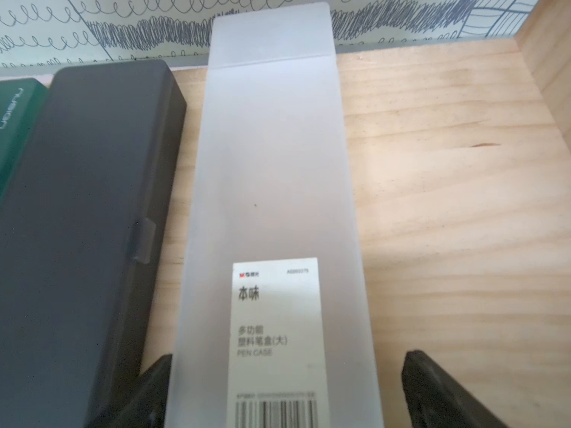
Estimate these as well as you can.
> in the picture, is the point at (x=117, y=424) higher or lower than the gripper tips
lower
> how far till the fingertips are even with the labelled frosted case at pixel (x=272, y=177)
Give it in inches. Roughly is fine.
2
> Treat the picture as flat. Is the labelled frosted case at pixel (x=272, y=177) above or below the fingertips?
above
